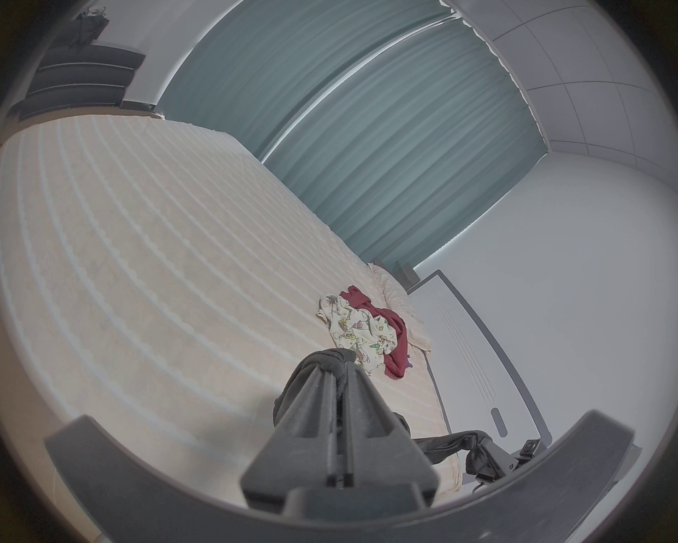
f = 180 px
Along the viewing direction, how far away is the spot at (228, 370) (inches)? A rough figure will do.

11 in

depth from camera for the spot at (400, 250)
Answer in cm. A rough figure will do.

180 cm

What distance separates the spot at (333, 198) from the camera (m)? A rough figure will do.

1.56 m

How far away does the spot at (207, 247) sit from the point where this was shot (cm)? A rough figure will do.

39 cm

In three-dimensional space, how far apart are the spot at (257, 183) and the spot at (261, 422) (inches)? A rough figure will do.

40 in

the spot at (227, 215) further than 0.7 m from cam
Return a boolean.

False

